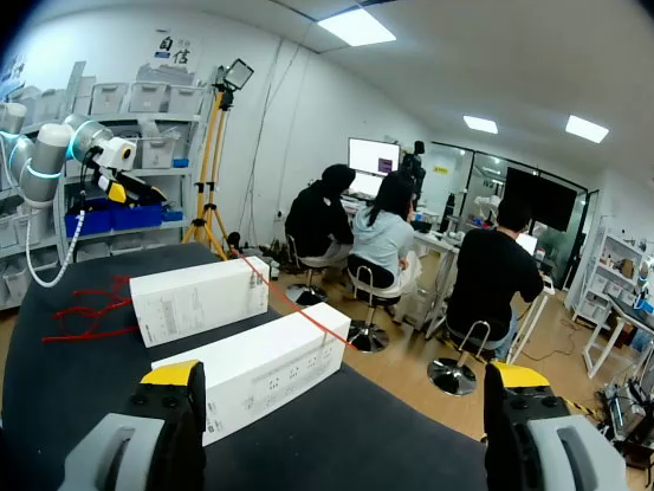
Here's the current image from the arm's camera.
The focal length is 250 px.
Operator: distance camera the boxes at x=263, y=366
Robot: 0.249 m.
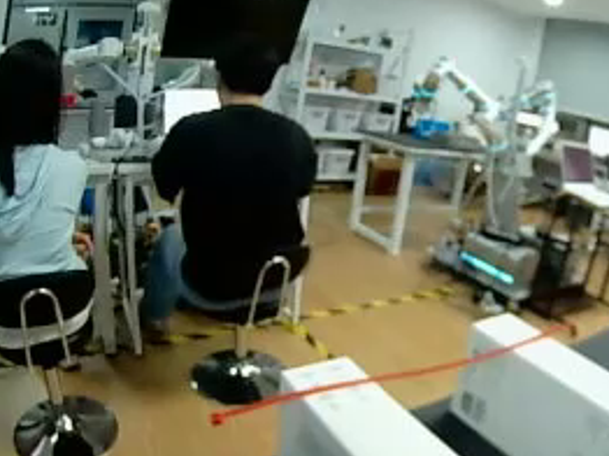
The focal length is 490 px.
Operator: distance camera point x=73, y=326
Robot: 1.150 m.
